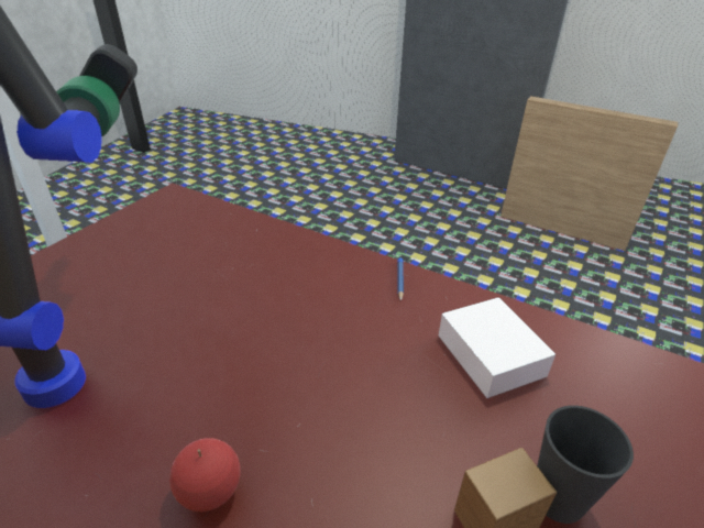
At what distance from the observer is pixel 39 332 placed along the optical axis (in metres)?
0.56

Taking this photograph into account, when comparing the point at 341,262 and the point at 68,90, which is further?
the point at 341,262

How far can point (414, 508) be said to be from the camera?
1.713 feet

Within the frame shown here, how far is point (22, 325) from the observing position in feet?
1.80

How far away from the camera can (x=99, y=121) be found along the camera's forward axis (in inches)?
23.94

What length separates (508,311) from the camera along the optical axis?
712mm

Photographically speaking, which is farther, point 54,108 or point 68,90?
point 68,90

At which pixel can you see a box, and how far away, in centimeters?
(504,494), 45.7 centimeters

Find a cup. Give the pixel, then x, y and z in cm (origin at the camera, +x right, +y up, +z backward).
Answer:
[586, 451], at (24.9, -19.9, -51.9)

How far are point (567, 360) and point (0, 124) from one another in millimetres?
747

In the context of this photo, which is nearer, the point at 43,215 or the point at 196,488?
the point at 196,488

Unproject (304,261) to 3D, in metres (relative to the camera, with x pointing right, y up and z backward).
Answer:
(-0.086, 0.005, -0.879)

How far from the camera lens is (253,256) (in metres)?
0.89

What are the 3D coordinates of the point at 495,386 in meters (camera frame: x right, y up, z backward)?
(0.185, -0.158, -0.632)

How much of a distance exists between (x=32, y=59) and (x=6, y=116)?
1.52m

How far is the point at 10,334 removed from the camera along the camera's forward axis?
1.803 ft

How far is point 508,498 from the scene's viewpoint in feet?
1.49

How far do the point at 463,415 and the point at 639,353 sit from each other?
0.978ft

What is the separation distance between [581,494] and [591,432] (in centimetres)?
6.8
